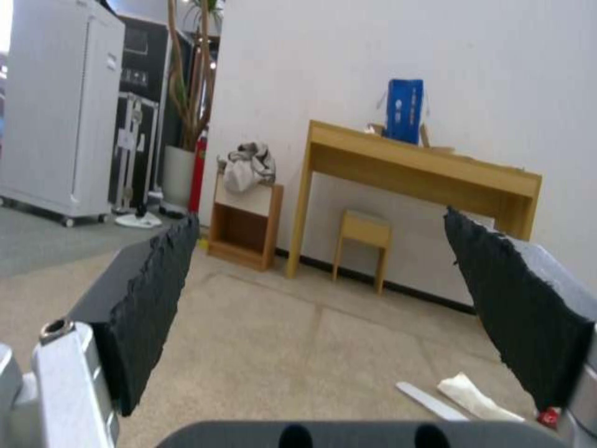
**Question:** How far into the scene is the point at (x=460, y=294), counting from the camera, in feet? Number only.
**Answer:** 7.1

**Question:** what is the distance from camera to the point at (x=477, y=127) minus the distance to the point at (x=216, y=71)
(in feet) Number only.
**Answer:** -1.1

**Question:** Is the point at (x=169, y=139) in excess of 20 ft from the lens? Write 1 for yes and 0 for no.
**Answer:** 0

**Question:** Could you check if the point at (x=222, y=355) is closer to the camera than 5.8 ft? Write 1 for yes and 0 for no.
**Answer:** 1

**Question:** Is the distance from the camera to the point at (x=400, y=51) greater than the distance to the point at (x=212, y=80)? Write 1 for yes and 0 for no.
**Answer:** 0

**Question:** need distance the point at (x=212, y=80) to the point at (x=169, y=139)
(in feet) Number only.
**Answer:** 2.1

